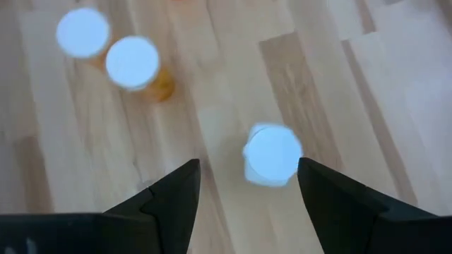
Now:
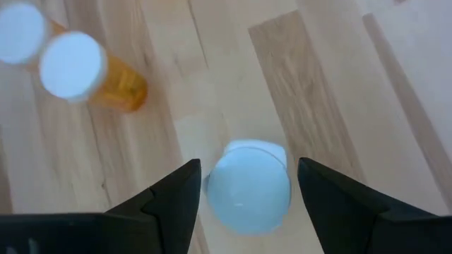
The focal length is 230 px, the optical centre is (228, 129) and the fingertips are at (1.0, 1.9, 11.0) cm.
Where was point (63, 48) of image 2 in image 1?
[126, 49]
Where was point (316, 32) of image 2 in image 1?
[309, 50]
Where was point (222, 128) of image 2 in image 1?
[236, 118]
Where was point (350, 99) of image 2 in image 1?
[331, 100]
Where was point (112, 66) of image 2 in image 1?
[161, 67]
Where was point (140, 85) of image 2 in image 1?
[170, 81]
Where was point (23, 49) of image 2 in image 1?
[90, 46]
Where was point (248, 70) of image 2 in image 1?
[257, 75]
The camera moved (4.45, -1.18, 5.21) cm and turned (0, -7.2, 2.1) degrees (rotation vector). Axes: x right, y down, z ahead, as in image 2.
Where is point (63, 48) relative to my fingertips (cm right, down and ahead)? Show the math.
Same point in image 1: (126, 49)
Lens distortion: small
With the camera's turn undone = (126, 49) rotated by (0, 7.2, -2.1) degrees = (156, 56)
Parallax in x = 156 - 63 = 93 px
Pixels from centre = 156 - 228 = -72 px
Depth = (focal length * move right - pixels from centre * move ahead) / parallax = (230 * 4.45 - (-72) * 5.21) / 93 = (1023.5 - (-375.12)) / 93 = 1398.62 / 93 = 15.0 cm
Right of the camera: about -10.9 cm
Down from the camera: about -5.5 cm
From the fingertips = (right, down, depth) - fingertips = (-10.9, -5.5, 15.0) - (1.0, 1.9, 11.0) = (-11.9, -7.4, 4.0) cm
Between the fingers? no
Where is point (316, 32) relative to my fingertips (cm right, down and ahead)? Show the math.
Same point in image 1: (309, 50)
Lens distortion: small
With the camera's turn undone = (309, 50) rotated by (0, 7.2, -2.1) degrees = (340, 42)
Parallax in x = 340 - 316 = 24 px
Pixels from centre = 340 - 228 = 112 px
Depth = (focal length * move right - pixels from centre * move ahead) / parallax = (230 * 4.45 - 112 * 5.21) / 24 = (1023.5 - 583.52) / 24 = 439.98 / 24 = 18.3 cm
Right of the camera: about 7.1 cm
Down from the camera: about -7.8 cm
From the fingertips = (right, down, depth) - fingertips = (7.1, -7.8, 18.3) - (1.0, 1.9, 11.0) = (6.1, -9.7, 7.3) cm
Between the fingers? no
